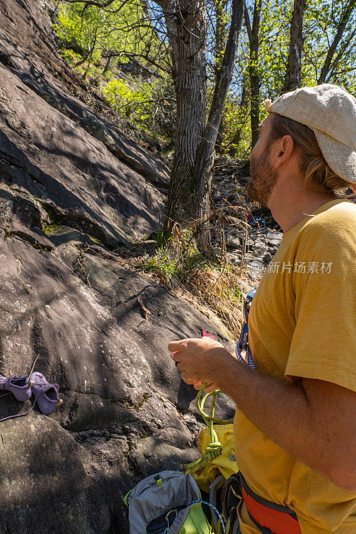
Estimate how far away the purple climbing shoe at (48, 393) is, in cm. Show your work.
Edges: (34, 372), (52, 413)
Actual size across the view: about 28.8 cm
Apparent size = sqrt((52 - 34)^2 + (413 - 372)^2) = 45 px
Focal length: about 310 px
Distance from the camera = focal length * actual size / apparent size = 310 * 28.8 / 45 = 198.4 cm
